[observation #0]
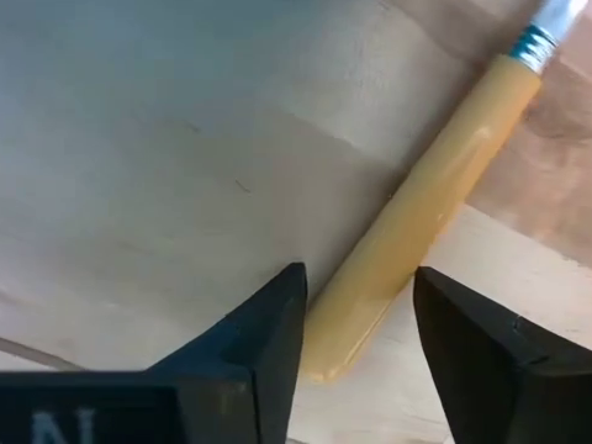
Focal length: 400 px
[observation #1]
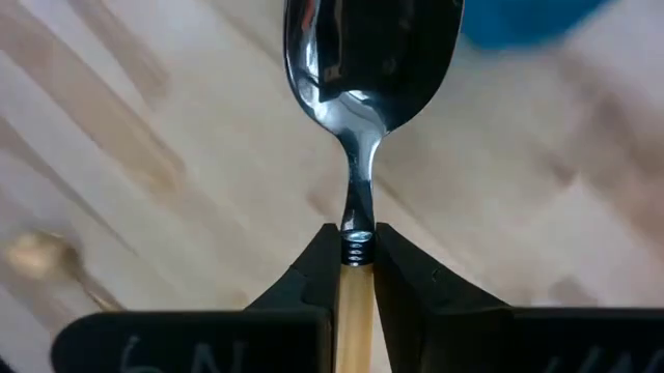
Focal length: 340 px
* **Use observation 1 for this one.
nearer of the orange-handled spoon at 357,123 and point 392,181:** the orange-handled spoon at 357,123
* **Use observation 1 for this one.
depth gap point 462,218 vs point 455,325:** 16.4 cm
